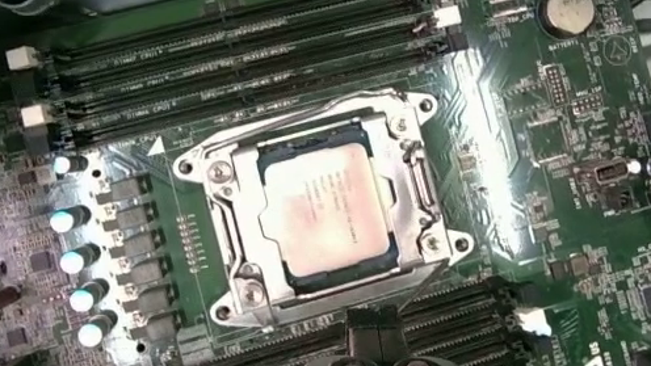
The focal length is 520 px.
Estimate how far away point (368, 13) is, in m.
0.200
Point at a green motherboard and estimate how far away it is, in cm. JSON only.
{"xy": [546, 134], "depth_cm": 20.9}
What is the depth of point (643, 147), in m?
0.213
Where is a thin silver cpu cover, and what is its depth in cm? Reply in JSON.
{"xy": [322, 198], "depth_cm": 19.1}
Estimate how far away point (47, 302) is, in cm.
18.7
